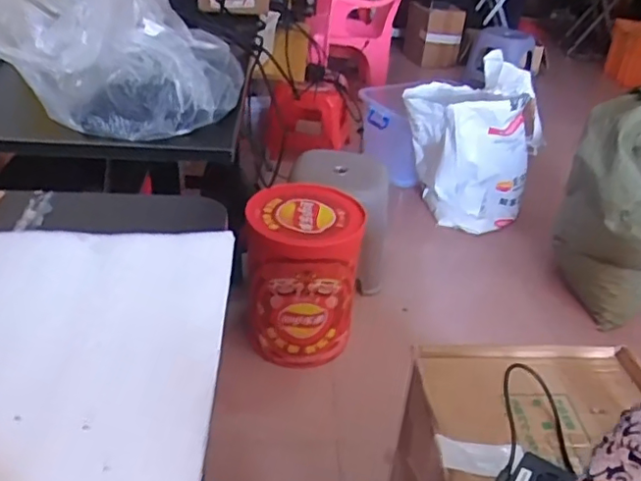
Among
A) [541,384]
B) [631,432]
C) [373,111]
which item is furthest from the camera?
[373,111]

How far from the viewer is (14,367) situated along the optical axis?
0.35 metres

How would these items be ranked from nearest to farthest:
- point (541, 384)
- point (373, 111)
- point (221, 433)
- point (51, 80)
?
point (51, 80) → point (541, 384) → point (221, 433) → point (373, 111)

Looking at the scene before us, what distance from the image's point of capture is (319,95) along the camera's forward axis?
2.33 meters

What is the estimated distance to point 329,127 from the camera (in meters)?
2.48

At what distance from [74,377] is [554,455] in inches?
21.26

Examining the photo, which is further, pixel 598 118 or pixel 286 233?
pixel 598 118

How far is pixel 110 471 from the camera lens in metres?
0.29

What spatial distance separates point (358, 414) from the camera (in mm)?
1371

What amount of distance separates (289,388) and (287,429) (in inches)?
3.97

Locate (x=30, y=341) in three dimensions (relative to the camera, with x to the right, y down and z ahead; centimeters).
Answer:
(-17.3, 6.0, 36.7)

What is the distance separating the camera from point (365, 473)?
1290mm

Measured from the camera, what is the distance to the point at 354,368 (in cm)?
146.5

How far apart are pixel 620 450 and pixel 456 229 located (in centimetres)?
175.4

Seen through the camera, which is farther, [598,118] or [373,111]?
[373,111]

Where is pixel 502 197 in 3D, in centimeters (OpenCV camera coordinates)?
(64.1, -15.1, 205.2)

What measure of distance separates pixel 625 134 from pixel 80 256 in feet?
4.88

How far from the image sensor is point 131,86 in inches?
23.21

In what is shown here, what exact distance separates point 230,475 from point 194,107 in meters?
0.84

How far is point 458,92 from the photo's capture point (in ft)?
6.41

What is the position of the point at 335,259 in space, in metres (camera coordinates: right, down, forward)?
(0.032, 0.041, 1.275)

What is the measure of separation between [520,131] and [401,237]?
520 millimetres

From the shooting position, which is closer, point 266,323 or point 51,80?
point 51,80
